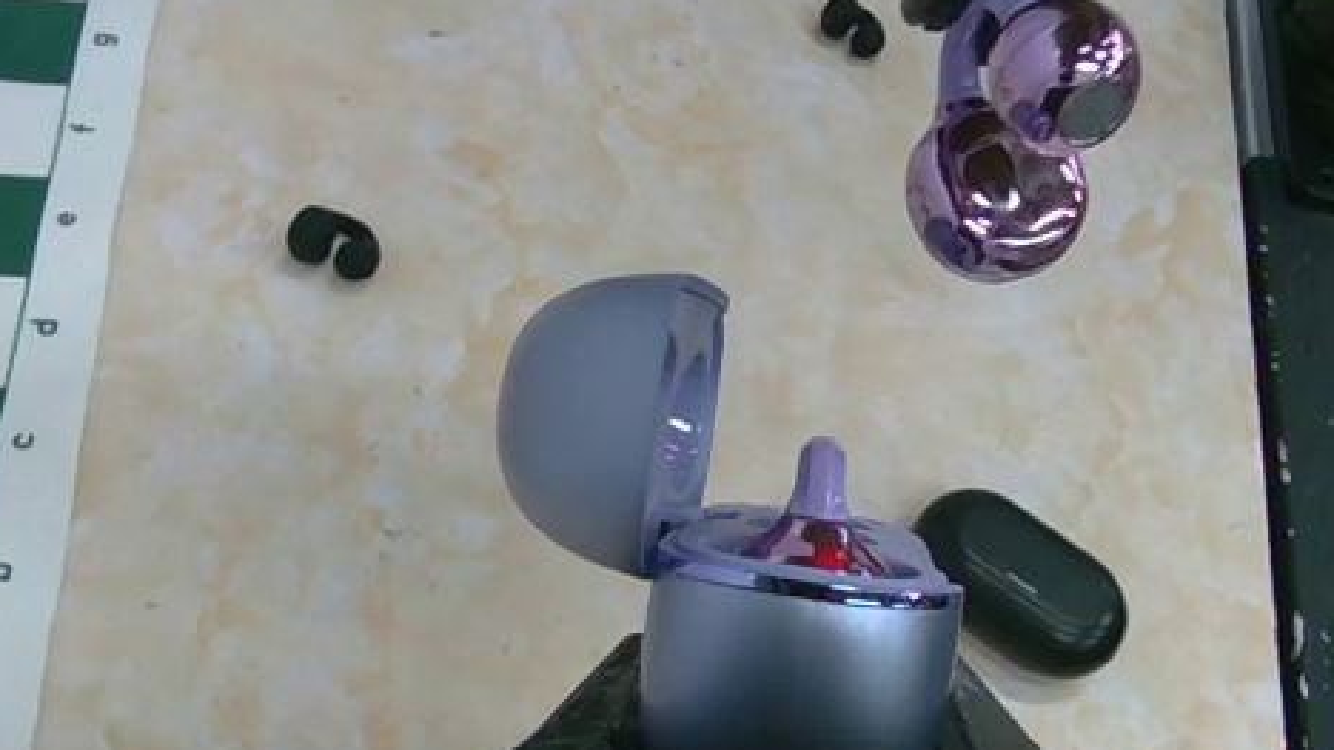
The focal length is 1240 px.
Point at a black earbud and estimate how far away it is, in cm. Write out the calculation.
Position in the image: (317, 226)
Endpoints: (292, 225), (379, 260)
Span in the image = √((379 - 292)² + (260 - 225)²) = 94 px
True span ≈ 2.7 cm
Distance from the camera = focal length × true span / span in the image = 1240 × 2.7 / 94 = 35.6 cm
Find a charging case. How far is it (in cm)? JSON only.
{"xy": [805, 603], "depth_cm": 9.6}
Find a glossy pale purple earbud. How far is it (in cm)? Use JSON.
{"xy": [996, 178], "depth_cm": 11.4}
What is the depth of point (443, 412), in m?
0.354
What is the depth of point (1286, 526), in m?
0.403
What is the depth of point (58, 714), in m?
0.292
